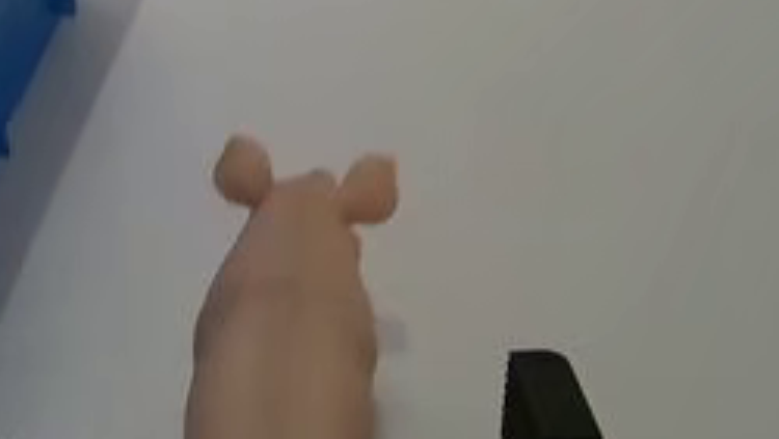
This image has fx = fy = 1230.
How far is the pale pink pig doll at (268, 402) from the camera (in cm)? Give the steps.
Real span ≈ 2.7 cm
Edges: (188, 394), (377, 414)
Apparent span = √((377 − 188)² + (414 − 394)²) = 190 px
Depth = focal length × real span ÷ apparent span = 1230 × 2.7 ÷ 190 = 17.5 cm
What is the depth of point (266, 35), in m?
0.300
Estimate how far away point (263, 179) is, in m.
0.212
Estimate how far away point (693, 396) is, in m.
0.231
